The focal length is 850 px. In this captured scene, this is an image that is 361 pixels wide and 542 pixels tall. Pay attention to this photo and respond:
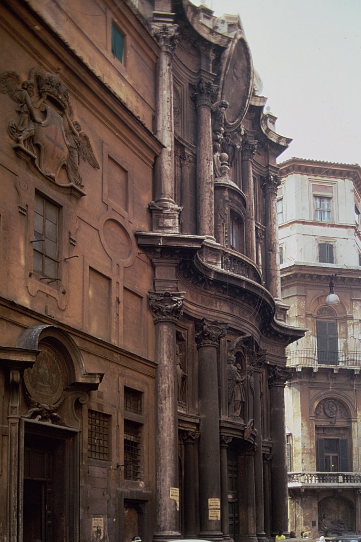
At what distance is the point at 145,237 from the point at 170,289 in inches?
65.4

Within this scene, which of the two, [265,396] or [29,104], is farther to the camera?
[265,396]

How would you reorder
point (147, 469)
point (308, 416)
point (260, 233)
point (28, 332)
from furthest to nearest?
point (308, 416), point (260, 233), point (147, 469), point (28, 332)

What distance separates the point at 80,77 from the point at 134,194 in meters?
4.13

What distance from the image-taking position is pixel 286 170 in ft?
176

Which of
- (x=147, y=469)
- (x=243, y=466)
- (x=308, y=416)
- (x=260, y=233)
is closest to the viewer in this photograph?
(x=147, y=469)

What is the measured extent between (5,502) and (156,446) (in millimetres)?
7317

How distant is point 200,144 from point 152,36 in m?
4.20

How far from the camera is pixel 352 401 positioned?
4914 centimetres

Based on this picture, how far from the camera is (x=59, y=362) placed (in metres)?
18.0

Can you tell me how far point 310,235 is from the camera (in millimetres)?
53356

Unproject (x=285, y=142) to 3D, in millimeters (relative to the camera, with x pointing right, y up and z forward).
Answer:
(4475, 5457, 36137)

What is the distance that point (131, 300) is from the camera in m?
22.3

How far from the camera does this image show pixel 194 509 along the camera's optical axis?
81.2ft

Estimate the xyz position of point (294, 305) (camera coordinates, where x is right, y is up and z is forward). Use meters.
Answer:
(6.75, -2.05, 50.50)

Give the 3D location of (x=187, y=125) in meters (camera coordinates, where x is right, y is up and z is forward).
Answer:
(0.22, 4.89, 28.49)

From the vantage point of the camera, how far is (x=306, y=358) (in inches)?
1947

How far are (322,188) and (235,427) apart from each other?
30.1 meters

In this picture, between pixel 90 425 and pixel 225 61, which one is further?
pixel 225 61

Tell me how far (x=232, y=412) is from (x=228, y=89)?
1163 centimetres

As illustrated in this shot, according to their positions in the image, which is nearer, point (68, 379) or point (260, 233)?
point (68, 379)

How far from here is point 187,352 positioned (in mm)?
25704

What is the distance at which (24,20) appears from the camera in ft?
58.3
